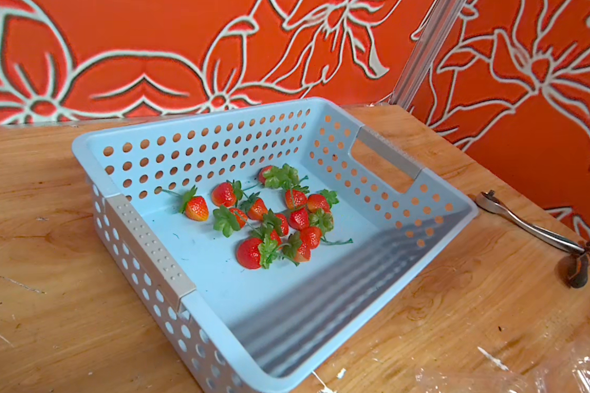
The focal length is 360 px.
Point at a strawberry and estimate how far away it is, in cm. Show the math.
Position in the image: (256, 251)
Opposite edges: (236, 250), (275, 257)
Apparent span = sqrt((275 - 236)^2 + (257 - 250)^2) = 40 px
Actual span ≈ 3.6 cm
Distance from the camera = focal length * actual span / apparent span = 360 * 3.6 / 40 = 32.4 cm
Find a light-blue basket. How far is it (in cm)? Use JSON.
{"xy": [253, 326], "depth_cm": 27.6}
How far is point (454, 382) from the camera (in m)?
0.293
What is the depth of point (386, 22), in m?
0.628
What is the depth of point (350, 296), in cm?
32.5
